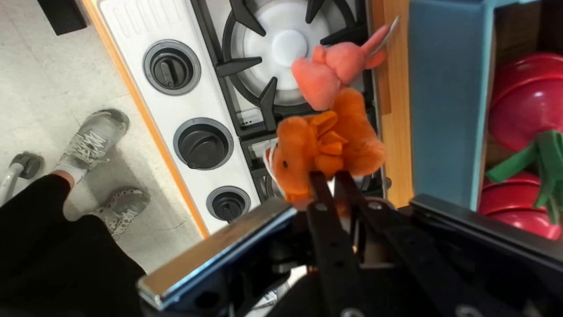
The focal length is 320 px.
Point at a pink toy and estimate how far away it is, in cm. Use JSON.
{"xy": [341, 66], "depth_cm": 24.6}
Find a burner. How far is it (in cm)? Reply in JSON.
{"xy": [288, 47], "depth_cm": 26.9}
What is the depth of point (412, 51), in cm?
25.8
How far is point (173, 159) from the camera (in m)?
0.32
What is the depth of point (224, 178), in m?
0.34
